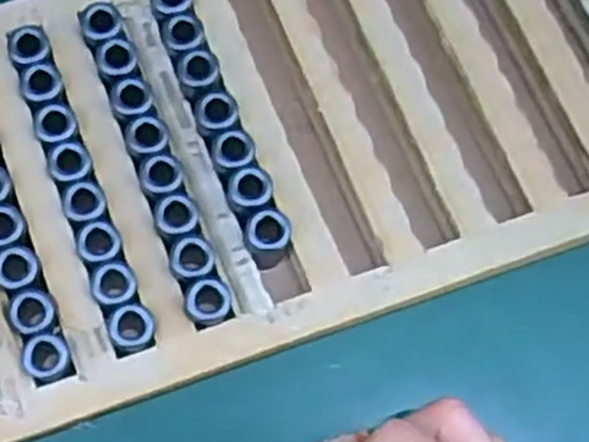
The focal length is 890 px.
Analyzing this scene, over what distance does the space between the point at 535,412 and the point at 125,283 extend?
175mm

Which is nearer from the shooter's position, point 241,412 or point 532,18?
point 241,412

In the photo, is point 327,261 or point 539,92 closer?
point 327,261

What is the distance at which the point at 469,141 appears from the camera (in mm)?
387

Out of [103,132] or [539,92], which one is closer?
[103,132]

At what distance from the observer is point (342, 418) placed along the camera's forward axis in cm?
36.2

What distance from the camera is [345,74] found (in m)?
0.39

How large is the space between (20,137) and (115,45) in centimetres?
5.4

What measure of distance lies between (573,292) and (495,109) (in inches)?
3.20

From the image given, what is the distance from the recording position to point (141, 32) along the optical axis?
1.209ft

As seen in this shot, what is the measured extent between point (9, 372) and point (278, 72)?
170mm

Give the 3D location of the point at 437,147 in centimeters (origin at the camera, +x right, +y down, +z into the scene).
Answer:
(5.6, -2.9, 36.7)

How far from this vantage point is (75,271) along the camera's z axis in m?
0.33

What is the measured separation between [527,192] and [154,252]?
14.9cm

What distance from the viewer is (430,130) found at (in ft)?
1.21

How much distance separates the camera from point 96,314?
32.7 centimetres

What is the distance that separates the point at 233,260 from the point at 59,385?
3.23 inches

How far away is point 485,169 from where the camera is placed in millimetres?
386

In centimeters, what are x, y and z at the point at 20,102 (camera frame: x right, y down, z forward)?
(-11.1, -4.8, 34.8)

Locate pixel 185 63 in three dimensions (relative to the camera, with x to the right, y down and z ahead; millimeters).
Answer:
(-45, -64, 358)

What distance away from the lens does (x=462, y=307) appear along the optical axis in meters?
0.37
